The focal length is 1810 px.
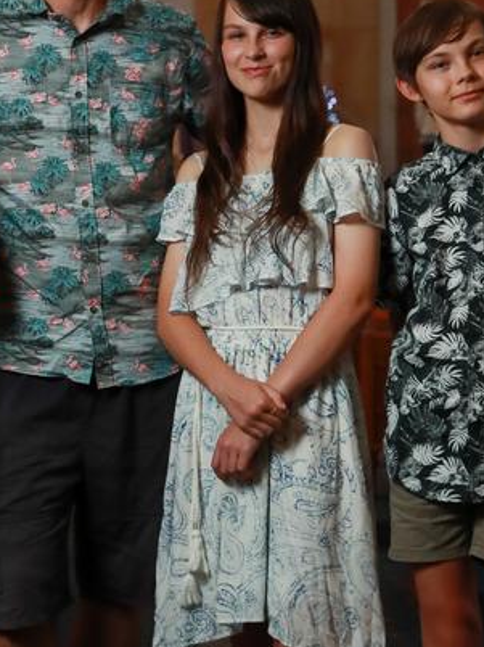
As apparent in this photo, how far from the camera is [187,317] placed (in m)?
3.20

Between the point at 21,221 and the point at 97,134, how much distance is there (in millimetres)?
213

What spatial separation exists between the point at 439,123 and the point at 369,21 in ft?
46.8

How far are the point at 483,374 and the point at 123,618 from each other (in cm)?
91

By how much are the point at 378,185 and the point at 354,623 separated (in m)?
0.76

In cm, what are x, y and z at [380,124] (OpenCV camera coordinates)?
(128, -184, 1683)

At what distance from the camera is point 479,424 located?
303 cm

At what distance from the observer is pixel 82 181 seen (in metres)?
3.33

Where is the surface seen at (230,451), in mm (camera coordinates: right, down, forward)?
(-19, 219, 3103)

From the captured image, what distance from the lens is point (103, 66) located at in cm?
335

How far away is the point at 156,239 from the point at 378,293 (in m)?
0.44

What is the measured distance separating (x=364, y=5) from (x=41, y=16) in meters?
14.1

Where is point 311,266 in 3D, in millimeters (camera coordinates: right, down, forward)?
(120, -99, 3164)

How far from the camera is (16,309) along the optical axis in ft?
10.9

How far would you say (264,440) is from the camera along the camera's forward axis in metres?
3.13

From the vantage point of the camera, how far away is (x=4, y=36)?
3.36m

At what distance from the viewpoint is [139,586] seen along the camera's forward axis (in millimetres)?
3422

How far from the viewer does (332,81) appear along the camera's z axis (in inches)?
670
